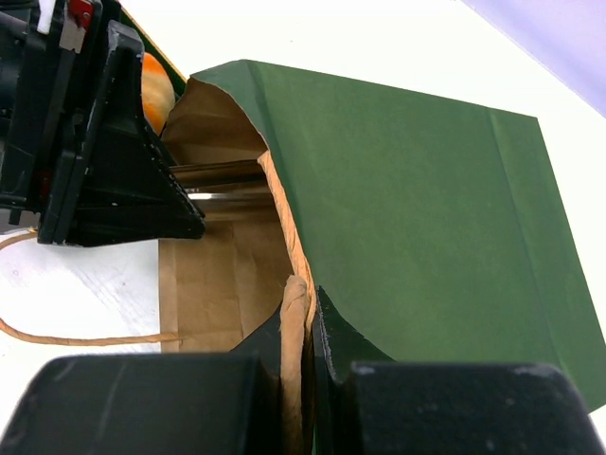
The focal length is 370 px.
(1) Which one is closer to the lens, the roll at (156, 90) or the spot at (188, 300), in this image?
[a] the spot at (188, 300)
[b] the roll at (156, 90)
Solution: a
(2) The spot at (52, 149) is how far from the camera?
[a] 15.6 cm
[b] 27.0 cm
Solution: a
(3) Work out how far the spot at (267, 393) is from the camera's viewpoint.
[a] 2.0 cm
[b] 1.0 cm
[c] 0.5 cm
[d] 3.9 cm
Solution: d
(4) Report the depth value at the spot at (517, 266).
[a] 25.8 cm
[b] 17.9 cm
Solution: a
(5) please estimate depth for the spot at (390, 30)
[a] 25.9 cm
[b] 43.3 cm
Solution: b
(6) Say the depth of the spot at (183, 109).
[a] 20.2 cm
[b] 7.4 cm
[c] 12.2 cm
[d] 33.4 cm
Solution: a
